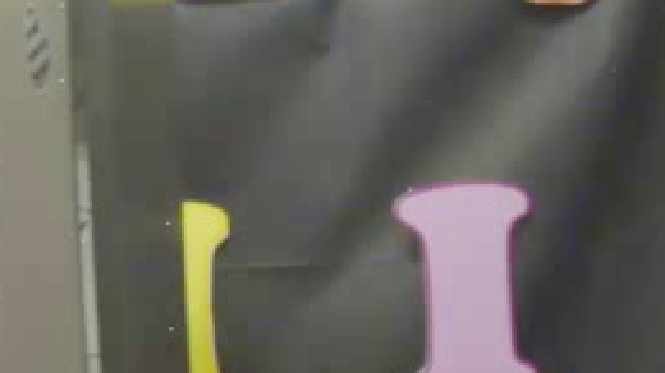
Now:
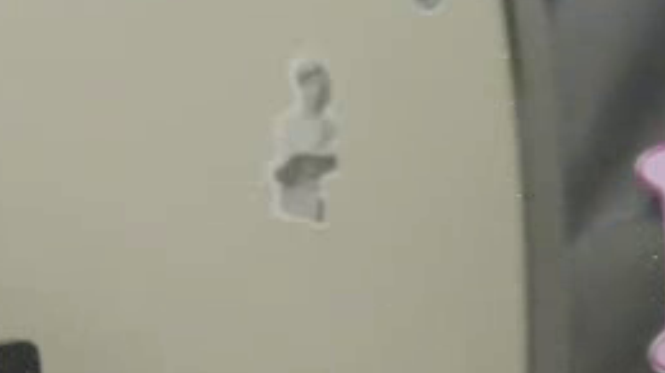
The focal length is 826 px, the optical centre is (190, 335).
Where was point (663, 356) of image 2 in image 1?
out of view
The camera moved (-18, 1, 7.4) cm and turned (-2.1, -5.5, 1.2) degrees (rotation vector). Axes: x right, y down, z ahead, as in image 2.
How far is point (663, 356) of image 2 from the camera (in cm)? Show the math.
In image 1: out of view, so can't triangulate
Depth by eye ~ 81.0 cm
